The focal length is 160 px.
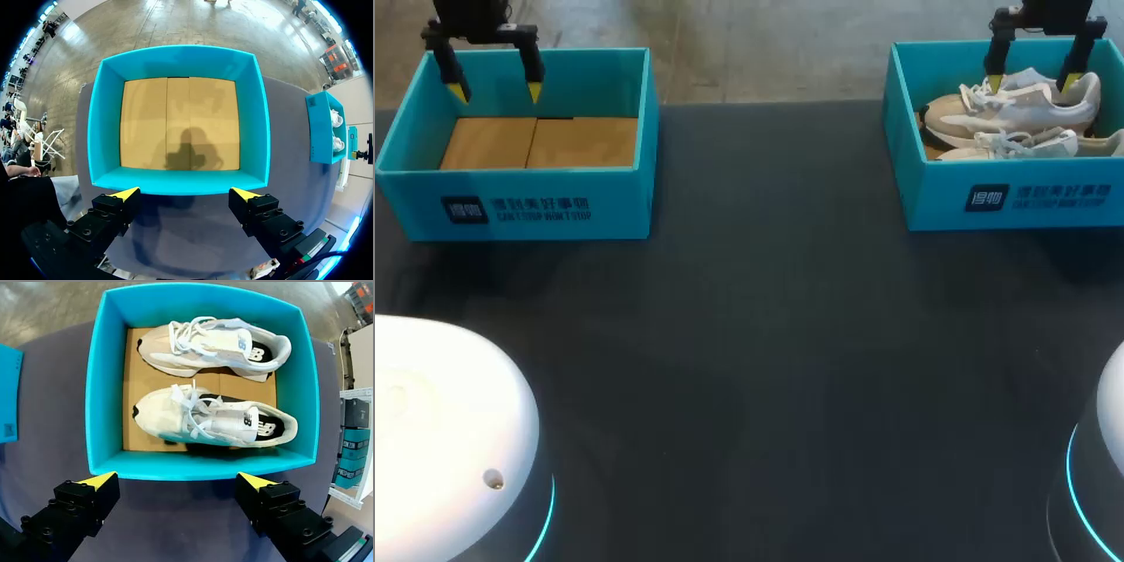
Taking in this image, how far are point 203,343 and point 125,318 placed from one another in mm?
185

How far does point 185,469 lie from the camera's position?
228 mm

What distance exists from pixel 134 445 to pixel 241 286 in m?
1.578

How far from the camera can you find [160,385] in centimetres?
33.0

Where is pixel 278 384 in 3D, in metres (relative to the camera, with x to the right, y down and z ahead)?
(0.219, -0.086, 0.333)

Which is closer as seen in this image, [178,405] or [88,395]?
[88,395]

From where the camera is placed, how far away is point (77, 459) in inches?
13.04

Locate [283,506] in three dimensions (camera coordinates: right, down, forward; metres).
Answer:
(0.050, 0.044, 0.066)

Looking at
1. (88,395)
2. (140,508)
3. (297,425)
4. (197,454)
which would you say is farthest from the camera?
(140,508)

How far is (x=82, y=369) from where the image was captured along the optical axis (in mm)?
322

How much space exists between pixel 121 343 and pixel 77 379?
0.149 meters

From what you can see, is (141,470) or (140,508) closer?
(141,470)

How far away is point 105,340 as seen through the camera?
0.710ft

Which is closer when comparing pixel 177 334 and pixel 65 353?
pixel 177 334

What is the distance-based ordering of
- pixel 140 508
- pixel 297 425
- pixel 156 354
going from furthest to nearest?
pixel 140 508, pixel 156 354, pixel 297 425

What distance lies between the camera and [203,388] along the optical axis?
32.0 centimetres

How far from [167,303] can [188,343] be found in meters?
0.101

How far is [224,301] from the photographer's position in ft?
0.748

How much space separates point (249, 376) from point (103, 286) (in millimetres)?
1542

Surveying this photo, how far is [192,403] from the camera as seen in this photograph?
0.246 m

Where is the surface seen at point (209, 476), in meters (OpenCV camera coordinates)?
(0.031, 0.072, 0.206)

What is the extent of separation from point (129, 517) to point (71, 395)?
33.8 centimetres

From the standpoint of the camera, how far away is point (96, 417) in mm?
211
